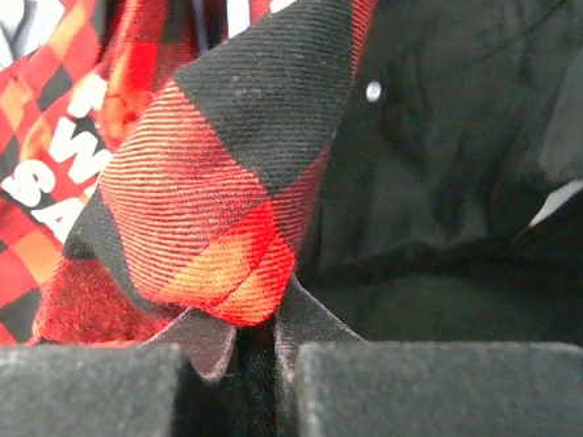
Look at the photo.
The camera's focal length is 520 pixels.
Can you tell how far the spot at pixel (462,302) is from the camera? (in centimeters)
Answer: That's 34.8 cm.
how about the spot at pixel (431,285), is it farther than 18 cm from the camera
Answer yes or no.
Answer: yes
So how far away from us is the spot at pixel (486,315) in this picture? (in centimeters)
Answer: Approximately 34.1 cm.
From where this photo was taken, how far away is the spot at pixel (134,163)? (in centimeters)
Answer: I'd say 8.8 cm.
